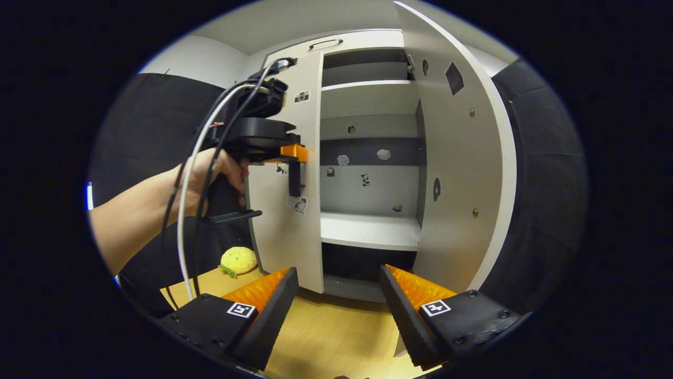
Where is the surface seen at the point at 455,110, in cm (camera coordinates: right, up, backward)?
(13.0, 10.4, -13.0)

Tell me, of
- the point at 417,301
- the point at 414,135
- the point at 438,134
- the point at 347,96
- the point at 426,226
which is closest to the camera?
the point at 417,301

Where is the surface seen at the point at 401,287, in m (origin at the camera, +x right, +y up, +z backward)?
(0.048, -0.079, -0.102)

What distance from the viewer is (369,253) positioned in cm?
63.5

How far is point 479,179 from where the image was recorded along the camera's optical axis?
0.10 meters

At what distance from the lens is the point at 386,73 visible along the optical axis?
0.45m

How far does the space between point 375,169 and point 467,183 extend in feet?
1.57

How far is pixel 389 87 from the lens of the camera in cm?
34.7

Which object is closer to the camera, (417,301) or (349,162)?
(417,301)

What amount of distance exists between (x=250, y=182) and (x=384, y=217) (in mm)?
458

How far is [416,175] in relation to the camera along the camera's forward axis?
55.1 centimetres

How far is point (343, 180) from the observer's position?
0.65 meters

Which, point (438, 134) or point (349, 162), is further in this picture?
point (349, 162)

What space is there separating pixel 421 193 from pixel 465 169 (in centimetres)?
38.5

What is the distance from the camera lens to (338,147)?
62.9 cm

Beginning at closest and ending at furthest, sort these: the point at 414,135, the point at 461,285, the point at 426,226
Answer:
the point at 461,285 → the point at 426,226 → the point at 414,135

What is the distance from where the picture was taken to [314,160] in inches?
12.61

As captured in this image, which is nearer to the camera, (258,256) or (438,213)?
(438,213)

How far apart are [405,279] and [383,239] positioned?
0.29 metres

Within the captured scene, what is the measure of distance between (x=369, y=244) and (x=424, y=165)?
0.987 ft

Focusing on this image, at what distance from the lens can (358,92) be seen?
1.294ft

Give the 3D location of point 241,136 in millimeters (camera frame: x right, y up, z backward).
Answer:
(-105, 71, -153)

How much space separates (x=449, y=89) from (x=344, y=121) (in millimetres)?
522
